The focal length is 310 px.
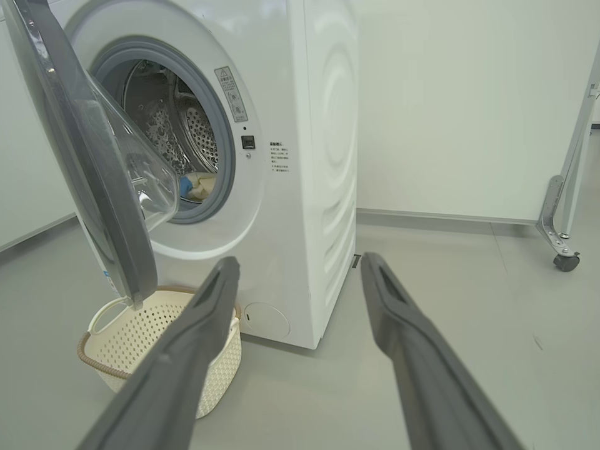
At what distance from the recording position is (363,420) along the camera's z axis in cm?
54.9

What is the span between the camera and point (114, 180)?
297 millimetres

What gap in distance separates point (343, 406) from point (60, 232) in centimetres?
150.3

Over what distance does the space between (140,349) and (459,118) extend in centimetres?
110.8

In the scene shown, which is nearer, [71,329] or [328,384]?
[328,384]

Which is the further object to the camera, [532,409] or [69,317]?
[69,317]

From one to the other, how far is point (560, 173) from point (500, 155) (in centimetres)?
19.1

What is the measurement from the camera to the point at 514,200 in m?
1.014

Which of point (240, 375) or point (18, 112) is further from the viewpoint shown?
point (18, 112)

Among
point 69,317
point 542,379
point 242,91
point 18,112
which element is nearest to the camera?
point 242,91

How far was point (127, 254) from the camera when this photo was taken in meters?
0.330

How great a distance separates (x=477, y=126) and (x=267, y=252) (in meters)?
0.809

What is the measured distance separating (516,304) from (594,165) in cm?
151.7

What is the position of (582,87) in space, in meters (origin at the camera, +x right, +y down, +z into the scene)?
(0.803, -0.390, 0.830)

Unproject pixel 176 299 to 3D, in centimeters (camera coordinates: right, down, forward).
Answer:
(-29.1, 17.8, 73.0)

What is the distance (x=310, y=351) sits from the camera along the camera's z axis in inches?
27.46

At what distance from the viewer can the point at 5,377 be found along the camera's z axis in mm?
699

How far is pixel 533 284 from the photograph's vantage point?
2.769 feet

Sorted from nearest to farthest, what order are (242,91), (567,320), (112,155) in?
(112,155) → (242,91) → (567,320)

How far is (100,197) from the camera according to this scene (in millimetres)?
292

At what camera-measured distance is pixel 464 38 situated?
0.861 meters

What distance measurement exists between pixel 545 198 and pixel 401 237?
0.474 m

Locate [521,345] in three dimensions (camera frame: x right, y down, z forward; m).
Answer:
(0.490, 0.268, 0.663)
